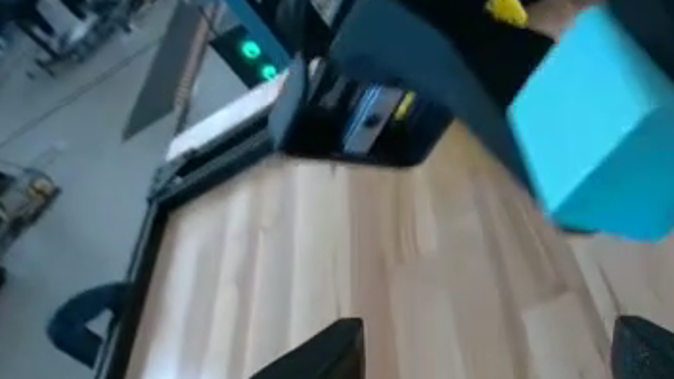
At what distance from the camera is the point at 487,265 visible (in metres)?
0.411

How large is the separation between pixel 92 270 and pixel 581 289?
10.723 feet

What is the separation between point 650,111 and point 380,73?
0.086m

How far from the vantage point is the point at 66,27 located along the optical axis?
19.429 ft

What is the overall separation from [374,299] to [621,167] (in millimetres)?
366

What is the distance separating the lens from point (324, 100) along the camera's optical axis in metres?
0.187

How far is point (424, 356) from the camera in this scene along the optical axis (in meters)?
0.390

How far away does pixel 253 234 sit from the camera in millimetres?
626

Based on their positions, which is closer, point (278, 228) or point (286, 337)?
point (286, 337)

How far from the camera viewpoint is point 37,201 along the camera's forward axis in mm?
4493

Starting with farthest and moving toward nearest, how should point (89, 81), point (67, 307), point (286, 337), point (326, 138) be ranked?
point (89, 81), point (67, 307), point (286, 337), point (326, 138)

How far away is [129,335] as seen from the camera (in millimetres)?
622

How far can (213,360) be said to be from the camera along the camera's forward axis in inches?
20.60

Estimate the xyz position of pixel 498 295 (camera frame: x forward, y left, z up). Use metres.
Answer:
(0.386, -0.104, -0.068)

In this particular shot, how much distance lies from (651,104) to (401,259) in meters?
0.380

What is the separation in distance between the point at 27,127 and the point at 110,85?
796mm

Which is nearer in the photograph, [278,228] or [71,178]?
[278,228]

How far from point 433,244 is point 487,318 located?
0.299ft

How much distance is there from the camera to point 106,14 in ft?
19.445

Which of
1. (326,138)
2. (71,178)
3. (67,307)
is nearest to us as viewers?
(326,138)

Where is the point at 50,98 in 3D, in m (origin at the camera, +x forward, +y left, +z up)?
(5.732, 2.357, 0.743)

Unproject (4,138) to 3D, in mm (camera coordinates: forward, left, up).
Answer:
(5571, 2650, 390)

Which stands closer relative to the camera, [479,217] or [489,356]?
[489,356]
